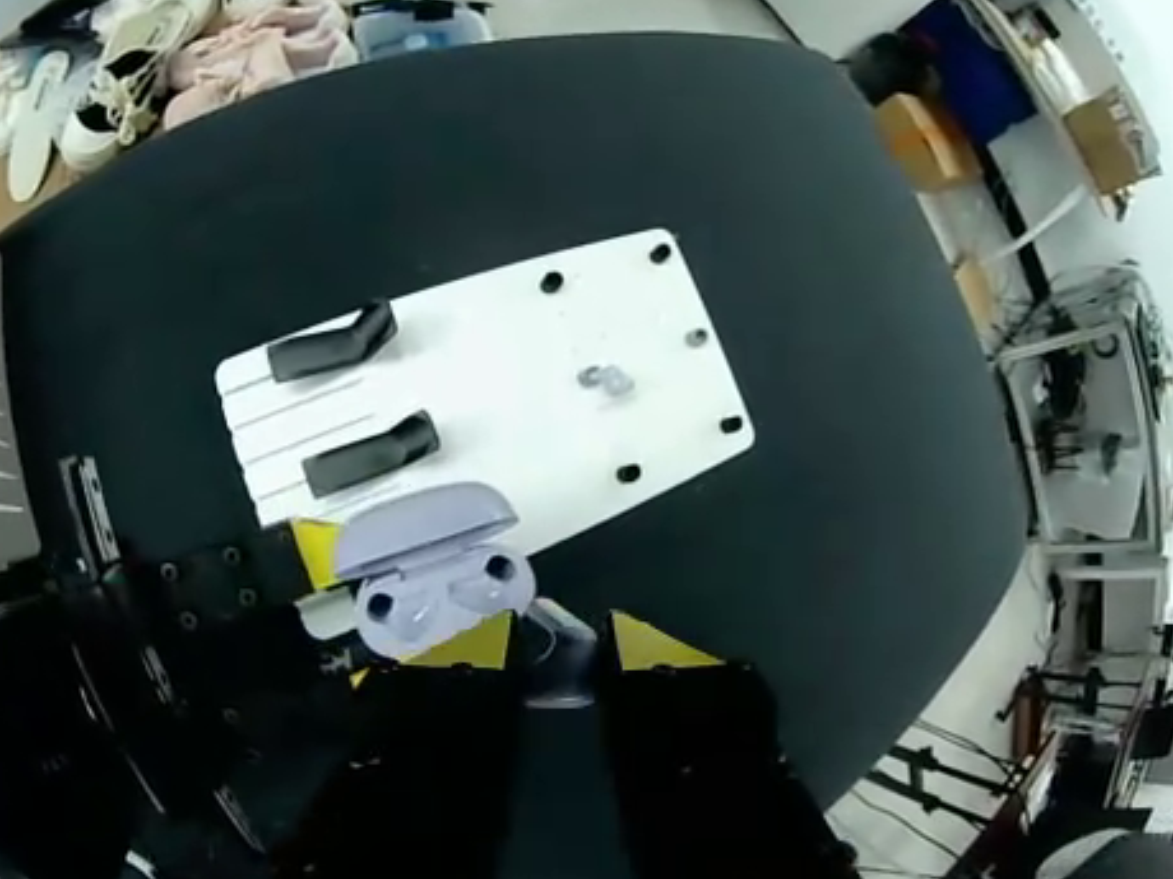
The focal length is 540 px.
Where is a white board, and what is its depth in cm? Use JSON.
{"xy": [488, 352], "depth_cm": 29.9}
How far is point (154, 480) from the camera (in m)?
0.24
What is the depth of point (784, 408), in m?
0.37
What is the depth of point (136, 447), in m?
0.23
